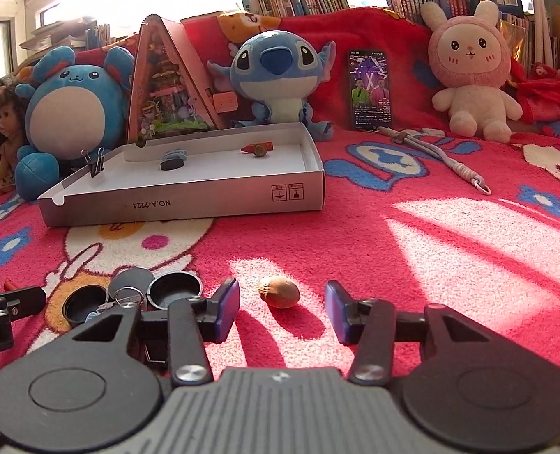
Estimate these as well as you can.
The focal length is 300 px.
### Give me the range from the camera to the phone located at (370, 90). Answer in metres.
around 0.503 meters

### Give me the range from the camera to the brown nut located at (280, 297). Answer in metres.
around 0.155 meters

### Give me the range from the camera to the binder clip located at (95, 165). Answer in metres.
around 0.365 meters

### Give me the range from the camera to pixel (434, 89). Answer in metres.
around 0.503 meters

